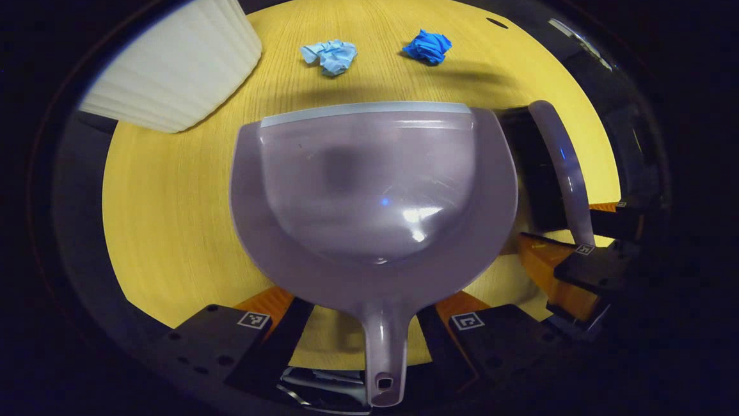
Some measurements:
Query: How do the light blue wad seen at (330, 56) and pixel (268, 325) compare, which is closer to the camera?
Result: Pixel (268, 325), by the look of it.
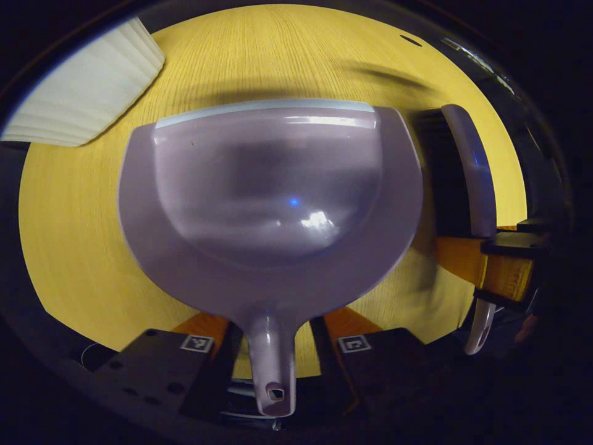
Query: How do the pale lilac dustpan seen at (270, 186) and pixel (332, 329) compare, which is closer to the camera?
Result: Pixel (332, 329), by the look of it.
